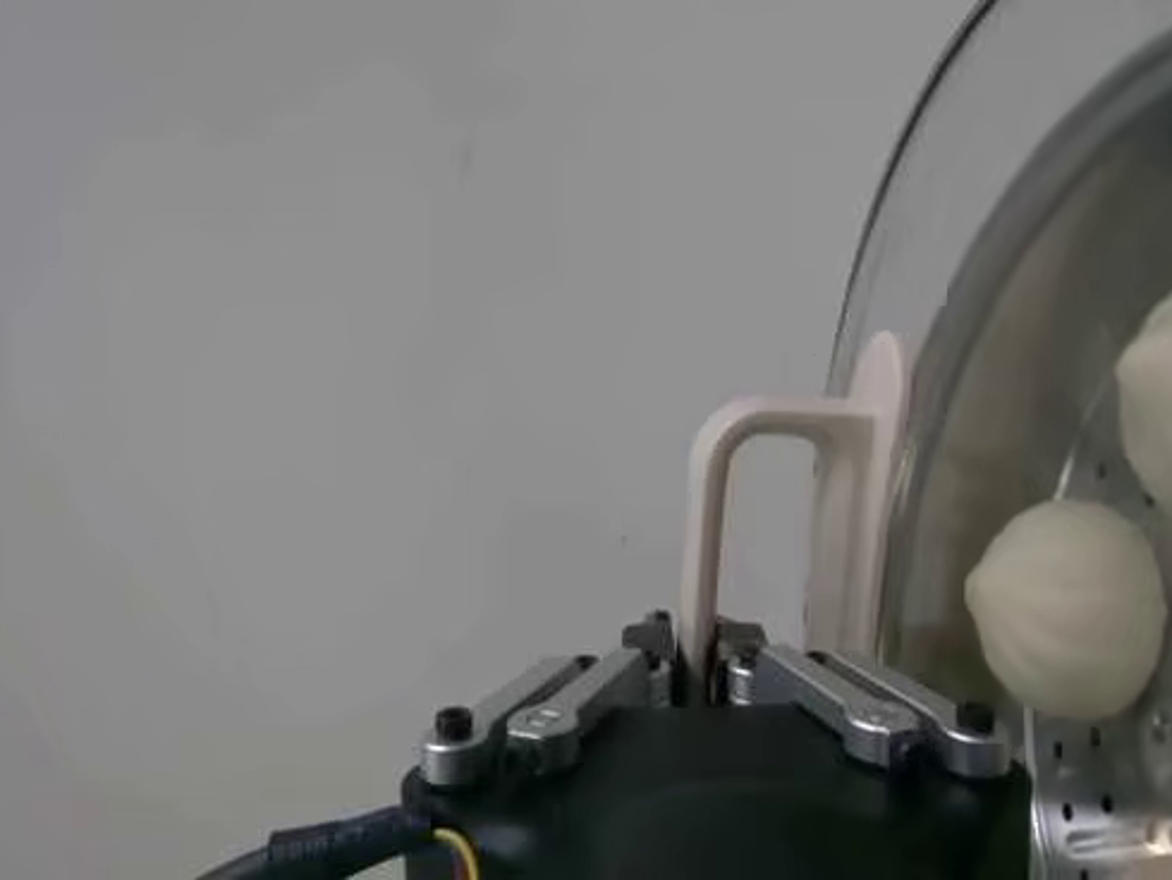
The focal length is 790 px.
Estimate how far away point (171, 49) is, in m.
0.484
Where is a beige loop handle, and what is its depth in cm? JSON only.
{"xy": [850, 426], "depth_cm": 22.1}
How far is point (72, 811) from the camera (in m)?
0.569
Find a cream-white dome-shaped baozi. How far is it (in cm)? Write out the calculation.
Location: (1063, 584)
Opposite edges: (1037, 508), (1105, 715)
Size in the image = sqrt((1105 - 1037)**2 + (715 - 508)**2) = 218 px
Actual size ~ 7.3 cm
Depth = focal length * actual size / size in the image = 790 * 7.3 / 218 = 26.5 cm
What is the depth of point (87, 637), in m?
0.549
